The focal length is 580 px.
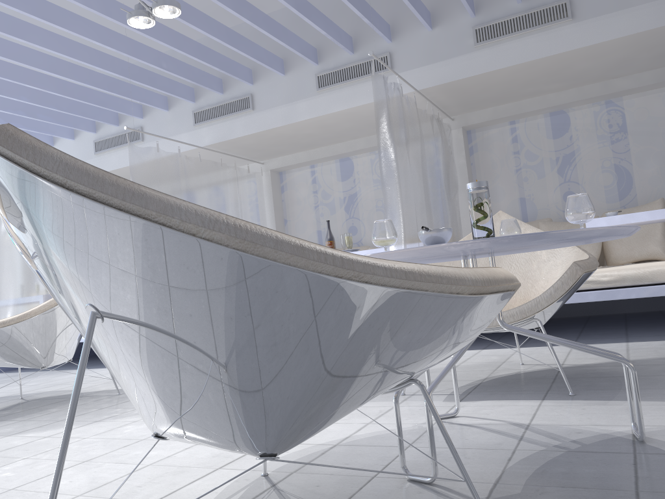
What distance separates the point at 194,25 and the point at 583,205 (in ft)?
11.7

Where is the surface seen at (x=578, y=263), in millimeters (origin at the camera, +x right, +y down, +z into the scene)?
(861, 49, 2011)

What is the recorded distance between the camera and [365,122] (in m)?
5.46

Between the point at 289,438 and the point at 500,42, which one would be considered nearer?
the point at 289,438

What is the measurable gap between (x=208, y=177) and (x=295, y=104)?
1.16 meters

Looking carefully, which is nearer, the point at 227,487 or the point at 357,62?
the point at 227,487

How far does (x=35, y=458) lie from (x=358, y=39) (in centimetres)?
409

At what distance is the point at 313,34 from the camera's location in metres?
5.14

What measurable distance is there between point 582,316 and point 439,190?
5.51ft

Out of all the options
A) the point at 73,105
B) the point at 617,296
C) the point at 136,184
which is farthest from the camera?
the point at 73,105

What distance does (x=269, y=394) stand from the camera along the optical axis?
33.2 inches

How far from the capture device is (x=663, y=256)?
453cm

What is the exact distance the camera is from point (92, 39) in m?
4.20

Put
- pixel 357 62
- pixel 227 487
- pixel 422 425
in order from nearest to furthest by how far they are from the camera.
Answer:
1. pixel 227 487
2. pixel 422 425
3. pixel 357 62

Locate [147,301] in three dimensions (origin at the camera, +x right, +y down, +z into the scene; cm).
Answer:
(-27, 7, 83)

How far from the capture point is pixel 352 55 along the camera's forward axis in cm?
497

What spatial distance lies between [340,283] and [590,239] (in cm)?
88

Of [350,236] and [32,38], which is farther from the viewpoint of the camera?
[350,236]

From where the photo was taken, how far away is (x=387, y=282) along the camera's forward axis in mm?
777

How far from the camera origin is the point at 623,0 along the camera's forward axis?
4.03 m

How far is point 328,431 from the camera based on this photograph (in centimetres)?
189

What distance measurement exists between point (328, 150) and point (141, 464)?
4.79m

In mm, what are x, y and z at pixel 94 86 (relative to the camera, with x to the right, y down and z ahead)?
(-2094, -1437, 5067)
